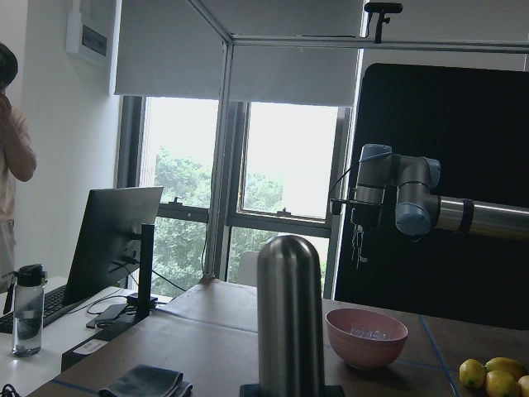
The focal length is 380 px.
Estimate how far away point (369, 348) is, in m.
0.846
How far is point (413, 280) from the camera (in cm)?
225.5
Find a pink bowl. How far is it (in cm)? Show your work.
Location: (362, 338)
Endpoints: (329, 339), (406, 339)
Apparent span = 406 − 329 = 77 px
Physical span ≈ 17.2 cm
Depth = focal length × physical span ÷ apparent span = 380 × 17.2 ÷ 77 = 84.9 cm
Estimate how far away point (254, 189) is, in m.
2.963
